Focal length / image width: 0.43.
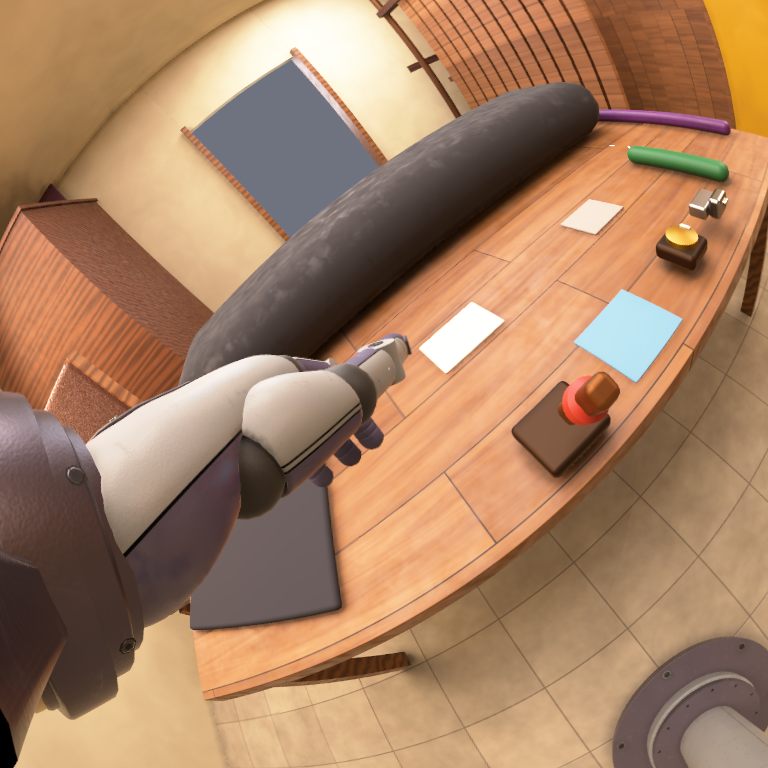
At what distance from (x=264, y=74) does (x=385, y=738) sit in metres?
4.040

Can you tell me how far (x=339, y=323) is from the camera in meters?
0.794

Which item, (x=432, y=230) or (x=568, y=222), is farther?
(x=432, y=230)

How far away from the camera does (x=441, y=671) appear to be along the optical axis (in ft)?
2.616

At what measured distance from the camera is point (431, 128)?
243.3 cm

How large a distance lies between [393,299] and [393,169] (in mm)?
384

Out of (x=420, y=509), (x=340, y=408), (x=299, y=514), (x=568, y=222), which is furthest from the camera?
(x=568, y=222)

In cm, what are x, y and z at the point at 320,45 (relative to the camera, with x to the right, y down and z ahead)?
(-53.4, -284.4, 167.4)

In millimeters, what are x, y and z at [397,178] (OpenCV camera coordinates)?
(33, -506, 701)

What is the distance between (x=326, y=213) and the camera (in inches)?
33.70

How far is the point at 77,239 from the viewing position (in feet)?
3.972

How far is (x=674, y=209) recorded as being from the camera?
421mm

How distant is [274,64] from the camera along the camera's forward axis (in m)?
1.663

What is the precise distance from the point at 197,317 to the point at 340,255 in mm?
2017

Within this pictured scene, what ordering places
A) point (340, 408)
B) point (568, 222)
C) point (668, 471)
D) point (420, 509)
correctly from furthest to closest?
point (668, 471) → point (568, 222) → point (420, 509) → point (340, 408)

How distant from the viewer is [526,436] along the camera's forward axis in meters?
0.367

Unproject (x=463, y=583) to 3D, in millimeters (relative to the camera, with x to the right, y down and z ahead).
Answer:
(94, 237, 333)

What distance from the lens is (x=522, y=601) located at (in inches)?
32.45

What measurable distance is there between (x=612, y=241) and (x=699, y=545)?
91.4 cm

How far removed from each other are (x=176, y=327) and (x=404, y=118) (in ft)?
8.523

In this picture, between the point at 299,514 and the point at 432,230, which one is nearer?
the point at 299,514

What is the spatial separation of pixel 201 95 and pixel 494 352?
9.734 feet

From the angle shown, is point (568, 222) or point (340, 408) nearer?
point (340, 408)
